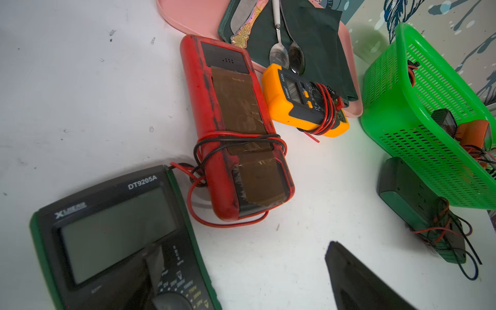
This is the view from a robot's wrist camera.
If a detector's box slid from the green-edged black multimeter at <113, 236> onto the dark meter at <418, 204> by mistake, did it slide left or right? right
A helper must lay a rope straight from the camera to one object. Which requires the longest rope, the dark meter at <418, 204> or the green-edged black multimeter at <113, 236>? the dark meter
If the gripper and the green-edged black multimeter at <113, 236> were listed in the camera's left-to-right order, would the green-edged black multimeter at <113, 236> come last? no
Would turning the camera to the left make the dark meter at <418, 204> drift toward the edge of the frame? yes
